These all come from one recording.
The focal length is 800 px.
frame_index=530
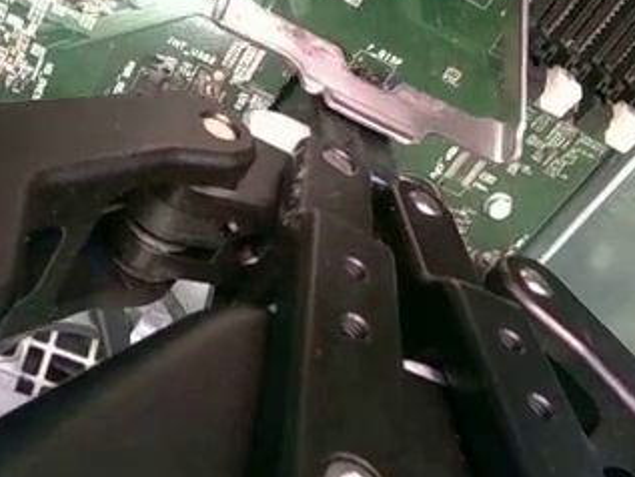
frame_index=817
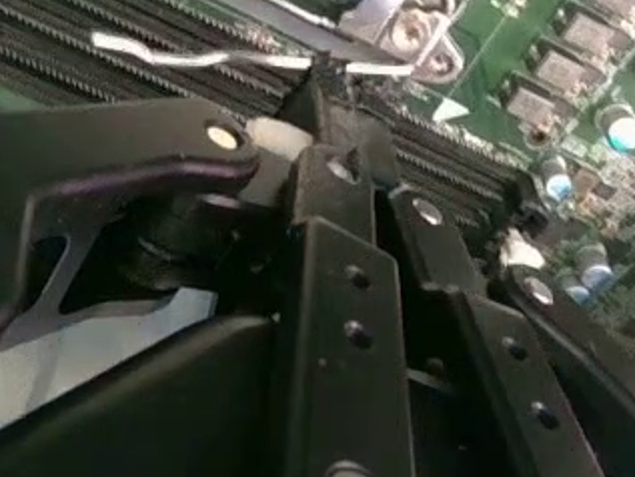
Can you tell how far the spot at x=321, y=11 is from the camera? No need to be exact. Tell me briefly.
Maybe 17 centimeters.

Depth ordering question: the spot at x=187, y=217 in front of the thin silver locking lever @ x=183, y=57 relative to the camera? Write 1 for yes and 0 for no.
1

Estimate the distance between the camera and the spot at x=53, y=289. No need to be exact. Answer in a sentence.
The depth is 9 centimeters.

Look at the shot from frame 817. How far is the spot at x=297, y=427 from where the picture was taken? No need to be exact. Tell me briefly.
About 7 centimeters from the camera.

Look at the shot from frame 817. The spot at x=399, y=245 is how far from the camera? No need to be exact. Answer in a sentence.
The camera is 12 centimeters from the spot at x=399, y=245.

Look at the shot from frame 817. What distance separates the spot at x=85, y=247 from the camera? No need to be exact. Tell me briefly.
Close to 9 centimeters.

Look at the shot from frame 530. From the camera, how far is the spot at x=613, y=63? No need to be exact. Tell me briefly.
About 19 centimeters from the camera.

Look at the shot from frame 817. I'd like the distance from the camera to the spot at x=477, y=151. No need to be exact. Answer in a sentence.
I'd estimate 20 centimeters.

